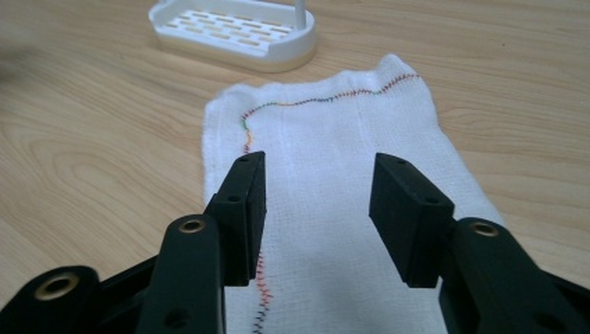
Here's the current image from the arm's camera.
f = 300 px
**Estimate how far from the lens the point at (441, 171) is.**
It's roughly 0.168 meters from the lens.

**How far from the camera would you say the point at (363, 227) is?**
Estimated at 0.153 meters.

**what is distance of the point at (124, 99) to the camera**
Looks like 0.241 meters.

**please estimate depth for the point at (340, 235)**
About 0.151 meters from the camera.

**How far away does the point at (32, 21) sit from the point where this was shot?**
I'd say 0.356 meters.

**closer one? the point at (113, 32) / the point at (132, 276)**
Should be the point at (132, 276).

